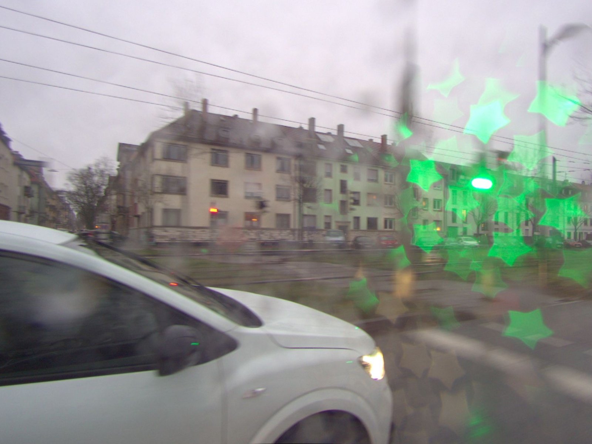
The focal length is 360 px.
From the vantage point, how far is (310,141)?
8.52 meters

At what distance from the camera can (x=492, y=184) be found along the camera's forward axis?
25.8ft

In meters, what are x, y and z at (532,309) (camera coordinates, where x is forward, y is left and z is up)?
(6.85, -4.48, -1.59)

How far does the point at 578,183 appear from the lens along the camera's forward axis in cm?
3690

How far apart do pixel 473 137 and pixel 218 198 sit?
32.5 metres

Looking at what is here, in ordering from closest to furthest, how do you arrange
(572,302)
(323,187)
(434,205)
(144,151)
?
(572,302) → (144,151) → (323,187) → (434,205)

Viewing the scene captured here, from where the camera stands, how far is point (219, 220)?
127 feet

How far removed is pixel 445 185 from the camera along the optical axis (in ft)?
186

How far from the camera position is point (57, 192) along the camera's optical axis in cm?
1224

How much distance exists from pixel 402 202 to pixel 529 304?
11.3 feet

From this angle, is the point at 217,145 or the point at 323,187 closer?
the point at 217,145

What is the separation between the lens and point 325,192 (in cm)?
4543

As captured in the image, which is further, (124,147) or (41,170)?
(124,147)

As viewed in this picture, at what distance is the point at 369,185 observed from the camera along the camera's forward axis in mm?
48830

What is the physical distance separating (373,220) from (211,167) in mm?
23020

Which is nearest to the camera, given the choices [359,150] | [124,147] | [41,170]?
[41,170]

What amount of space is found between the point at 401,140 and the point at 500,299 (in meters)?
3.97

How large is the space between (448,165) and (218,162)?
125 feet

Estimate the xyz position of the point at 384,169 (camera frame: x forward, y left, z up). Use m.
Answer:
(50.39, -12.19, 7.00)

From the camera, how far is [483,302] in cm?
755

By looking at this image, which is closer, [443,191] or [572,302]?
[572,302]

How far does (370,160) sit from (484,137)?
138ft

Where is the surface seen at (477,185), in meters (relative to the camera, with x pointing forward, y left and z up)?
(7.89, -3.95, 0.75)
